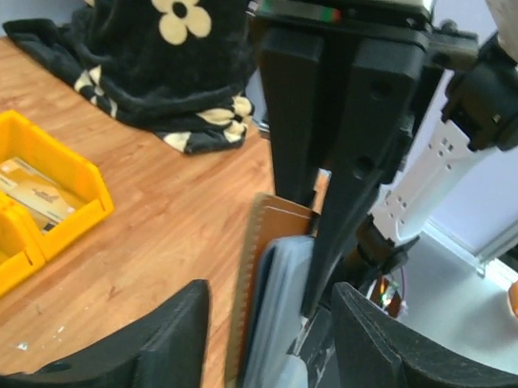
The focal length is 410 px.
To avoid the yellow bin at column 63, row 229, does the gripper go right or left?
Right
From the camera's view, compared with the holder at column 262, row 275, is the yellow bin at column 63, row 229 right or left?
Left
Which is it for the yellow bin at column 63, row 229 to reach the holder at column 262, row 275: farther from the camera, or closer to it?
Closer
